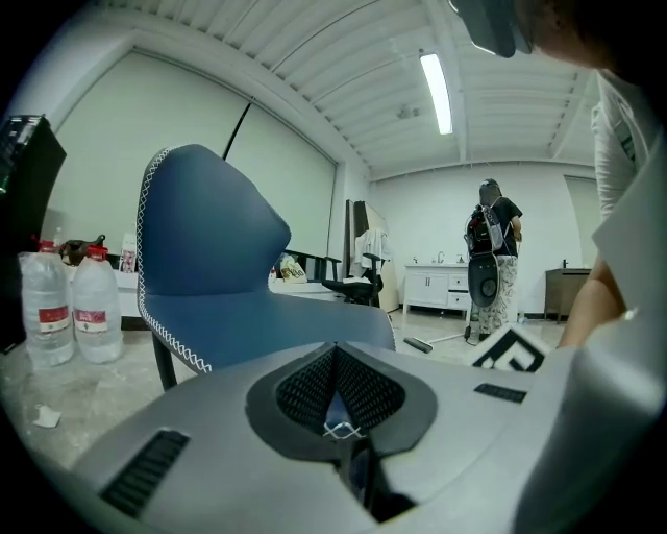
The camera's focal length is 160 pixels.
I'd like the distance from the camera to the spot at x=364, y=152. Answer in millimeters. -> 2696 mm.
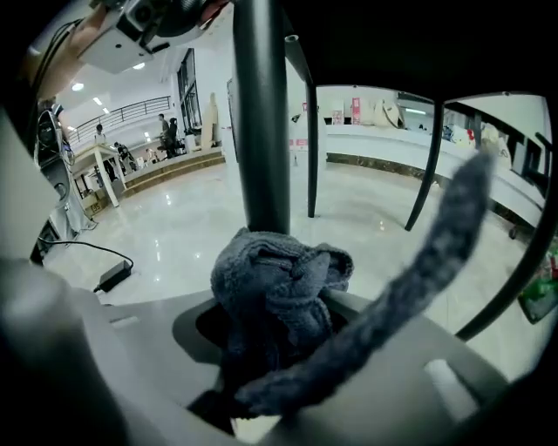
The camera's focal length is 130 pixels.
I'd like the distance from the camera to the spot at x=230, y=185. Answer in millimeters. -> 836 mm.
